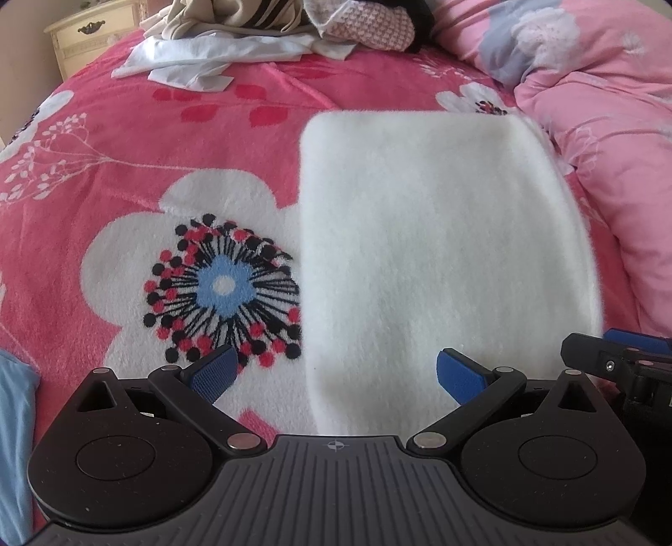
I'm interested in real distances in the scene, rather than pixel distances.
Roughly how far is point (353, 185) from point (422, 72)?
391 mm

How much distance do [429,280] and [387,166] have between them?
85mm

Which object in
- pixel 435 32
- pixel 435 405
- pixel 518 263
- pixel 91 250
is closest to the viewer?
pixel 435 405

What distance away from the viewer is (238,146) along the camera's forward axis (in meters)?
0.282

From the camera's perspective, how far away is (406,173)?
0.650 ft

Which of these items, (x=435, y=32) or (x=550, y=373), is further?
(x=435, y=32)

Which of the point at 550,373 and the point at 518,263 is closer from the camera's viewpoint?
the point at 550,373

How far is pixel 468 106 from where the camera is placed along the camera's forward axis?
397 millimetres

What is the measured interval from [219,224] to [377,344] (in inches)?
5.68

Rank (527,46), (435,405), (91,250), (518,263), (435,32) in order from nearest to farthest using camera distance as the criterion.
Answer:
(435,405) → (518,263) → (91,250) → (527,46) → (435,32)

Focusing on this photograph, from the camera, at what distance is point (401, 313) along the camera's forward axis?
166 millimetres

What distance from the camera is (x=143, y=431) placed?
5.6 cm

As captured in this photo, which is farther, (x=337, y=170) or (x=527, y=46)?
(x=527, y=46)

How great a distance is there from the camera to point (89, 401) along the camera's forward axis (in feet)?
0.214

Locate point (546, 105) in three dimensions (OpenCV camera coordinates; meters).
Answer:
(0.333, -0.274, 0.365)

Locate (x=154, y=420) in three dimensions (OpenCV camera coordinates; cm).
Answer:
(-4.4, 3.5, 6.1)

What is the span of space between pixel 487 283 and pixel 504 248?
2.8 cm

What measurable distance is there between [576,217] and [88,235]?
391 millimetres

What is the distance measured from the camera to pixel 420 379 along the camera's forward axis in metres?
0.154

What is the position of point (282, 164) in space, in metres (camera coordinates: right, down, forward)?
(-0.050, -0.103, 0.273)

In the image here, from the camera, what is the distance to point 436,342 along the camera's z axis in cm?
15.9

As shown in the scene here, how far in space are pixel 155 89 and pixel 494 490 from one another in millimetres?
494

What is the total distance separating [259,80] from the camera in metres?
0.355
